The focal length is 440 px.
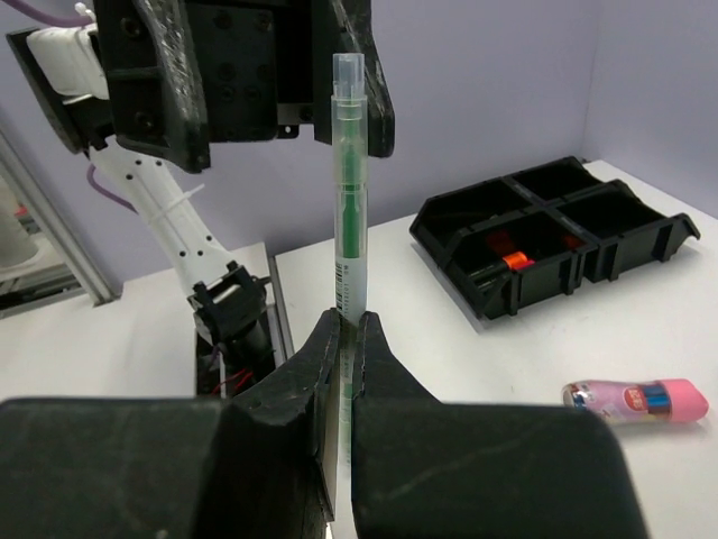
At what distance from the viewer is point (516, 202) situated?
72.1cm

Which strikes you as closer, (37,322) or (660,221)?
(660,221)

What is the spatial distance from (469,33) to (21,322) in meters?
0.942

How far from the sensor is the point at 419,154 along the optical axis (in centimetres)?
84.9

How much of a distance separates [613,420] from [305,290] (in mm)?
469

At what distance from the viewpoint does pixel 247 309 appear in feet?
1.759

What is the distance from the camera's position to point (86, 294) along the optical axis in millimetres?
816

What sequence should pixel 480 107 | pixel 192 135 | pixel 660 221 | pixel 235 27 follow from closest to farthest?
pixel 192 135, pixel 235 27, pixel 660 221, pixel 480 107

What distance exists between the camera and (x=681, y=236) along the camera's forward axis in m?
0.621

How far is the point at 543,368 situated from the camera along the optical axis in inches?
20.81

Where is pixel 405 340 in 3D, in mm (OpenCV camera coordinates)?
(50, 102, 603)

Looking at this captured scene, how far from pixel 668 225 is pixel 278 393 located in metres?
0.672

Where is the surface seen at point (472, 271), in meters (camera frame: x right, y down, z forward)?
(0.159, 0.007, 0.674)

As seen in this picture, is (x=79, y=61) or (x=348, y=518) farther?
(x=79, y=61)

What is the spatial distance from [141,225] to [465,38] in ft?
2.134

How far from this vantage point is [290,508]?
6.1cm

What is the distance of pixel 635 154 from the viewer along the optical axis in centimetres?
82.6

